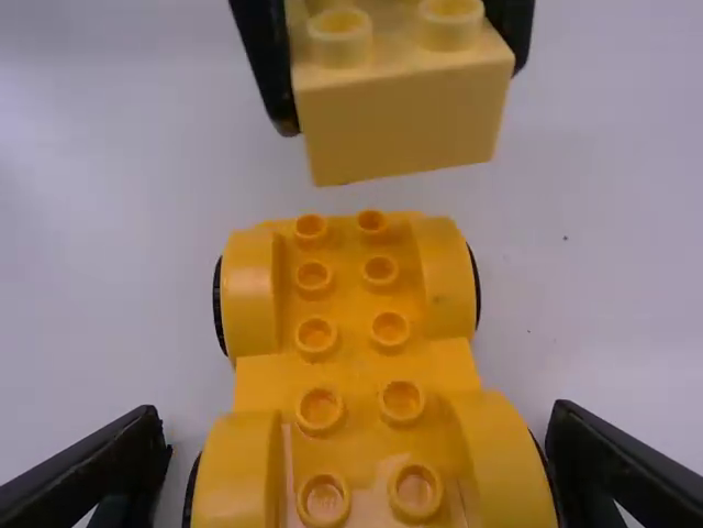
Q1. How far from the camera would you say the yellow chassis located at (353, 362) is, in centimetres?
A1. About 9.3 centimetres.

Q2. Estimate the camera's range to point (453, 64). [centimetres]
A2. About 6.6 centimetres.

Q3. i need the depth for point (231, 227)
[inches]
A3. About 5.9 inches.

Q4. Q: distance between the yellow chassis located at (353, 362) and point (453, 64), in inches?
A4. About 2.4 inches.

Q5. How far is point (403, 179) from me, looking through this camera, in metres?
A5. About 0.163 metres.

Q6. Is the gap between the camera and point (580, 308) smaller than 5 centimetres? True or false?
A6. False.

